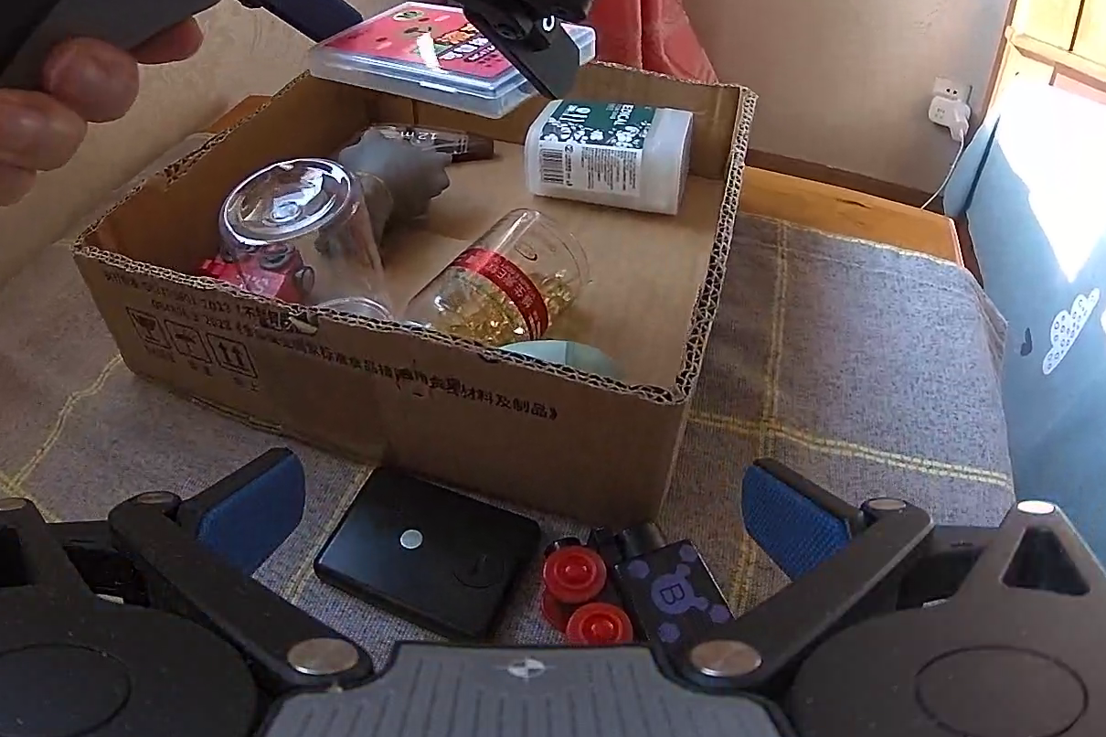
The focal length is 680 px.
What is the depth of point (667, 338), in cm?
28.6
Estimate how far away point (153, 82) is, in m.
0.45
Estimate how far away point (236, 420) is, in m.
0.27
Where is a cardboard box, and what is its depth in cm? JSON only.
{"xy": [469, 415], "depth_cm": 21.1}
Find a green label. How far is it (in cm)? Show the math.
Position in the image: (617, 126)
Edge pixels: (548, 119), (649, 129)
Span in pixels = sqrt((649 - 548)**2 + (129 - 119)**2) = 101 px
Actual span ~ 5.4 cm
Depth = focal length * actual span / span in pixels = 680 * 5.4 / 101 = 36.4 cm
